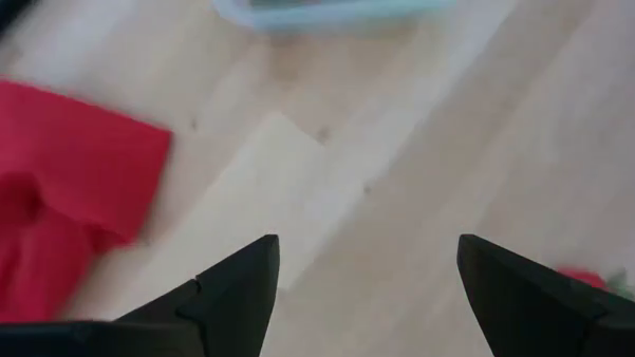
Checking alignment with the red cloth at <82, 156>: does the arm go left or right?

Left.

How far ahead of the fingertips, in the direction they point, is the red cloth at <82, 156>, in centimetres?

11.3 cm.

